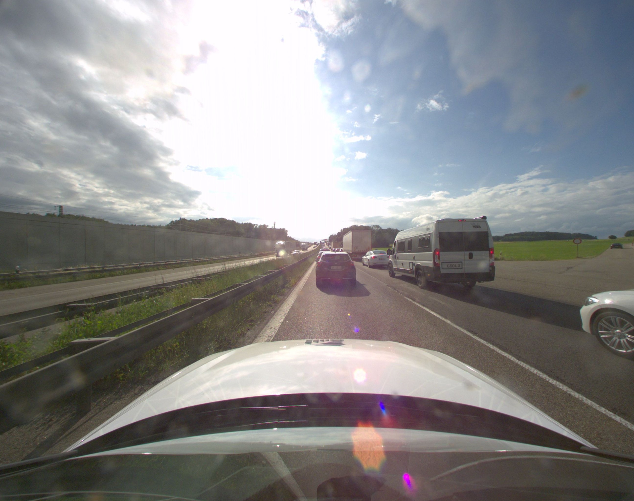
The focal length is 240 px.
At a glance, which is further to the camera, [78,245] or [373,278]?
[78,245]

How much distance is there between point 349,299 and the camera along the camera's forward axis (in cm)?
735

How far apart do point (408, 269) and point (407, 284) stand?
2.10 feet

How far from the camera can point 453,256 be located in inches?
316

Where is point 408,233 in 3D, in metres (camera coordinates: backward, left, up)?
(-10.52, -3.88, 0.67)

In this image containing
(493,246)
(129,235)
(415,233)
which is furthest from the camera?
(129,235)

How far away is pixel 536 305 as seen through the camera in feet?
20.0

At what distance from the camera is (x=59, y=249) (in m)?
22.2

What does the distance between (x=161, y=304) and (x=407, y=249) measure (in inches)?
363

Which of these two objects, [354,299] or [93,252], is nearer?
[354,299]

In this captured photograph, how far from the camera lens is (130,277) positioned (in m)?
19.6

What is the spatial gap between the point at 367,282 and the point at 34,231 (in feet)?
93.8

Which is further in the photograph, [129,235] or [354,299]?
[129,235]

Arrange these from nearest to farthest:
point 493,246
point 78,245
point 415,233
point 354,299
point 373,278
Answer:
point 354,299 < point 493,246 < point 415,233 < point 373,278 < point 78,245

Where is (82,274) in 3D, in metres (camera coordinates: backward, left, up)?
(-18.42, 18.54, -1.93)

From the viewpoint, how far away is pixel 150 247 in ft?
112

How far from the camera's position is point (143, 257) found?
32.7 metres

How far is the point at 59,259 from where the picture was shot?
875 inches

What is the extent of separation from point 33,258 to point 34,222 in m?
3.06

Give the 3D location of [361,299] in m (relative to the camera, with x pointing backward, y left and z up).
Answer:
(-7.32, -1.24, -1.52)

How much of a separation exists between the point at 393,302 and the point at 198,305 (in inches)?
193

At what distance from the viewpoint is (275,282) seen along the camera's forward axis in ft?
31.6

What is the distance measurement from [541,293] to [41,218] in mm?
34808
